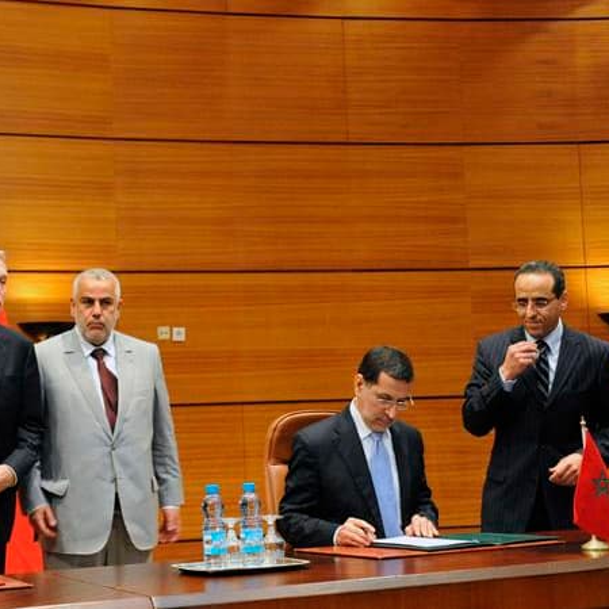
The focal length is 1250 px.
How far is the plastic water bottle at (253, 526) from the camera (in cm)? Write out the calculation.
Endpoints: (252, 482), (252, 562)
Physical span ≈ 19.4 cm
Apparent span = 562 - 482 = 80 px
Depth = focal length · physical span / apparent span = 1250 · 19.4 / 80 = 303.1 cm
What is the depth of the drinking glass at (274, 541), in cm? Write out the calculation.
Endpoints: (272, 514), (274, 562)
Physical span ≈ 11.9 cm
Apparent span = √((274 - 272)² + (562 - 514)²) = 48 px
Depth = focal length · physical span / apparent span = 1250 · 11.9 / 48 = 309.9 cm
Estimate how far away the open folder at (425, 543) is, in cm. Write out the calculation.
Endpoints: (372, 542), (480, 545)
Physical span ≈ 28.4 cm
Apparent span = √((480 - 372)² + (545 - 542)²) = 108 px
Depth = focal length · physical span / apparent span = 1250 · 28.4 / 108 = 328.7 cm
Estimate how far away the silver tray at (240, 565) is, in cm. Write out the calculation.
Endpoints: (175, 570), (310, 564)
Physical span ≈ 31.1 cm
Apparent span = √((310 - 175)² + (570 - 564)²) = 135 px
Depth = focal length · physical span / apparent span = 1250 · 31.1 / 135 = 288.0 cm
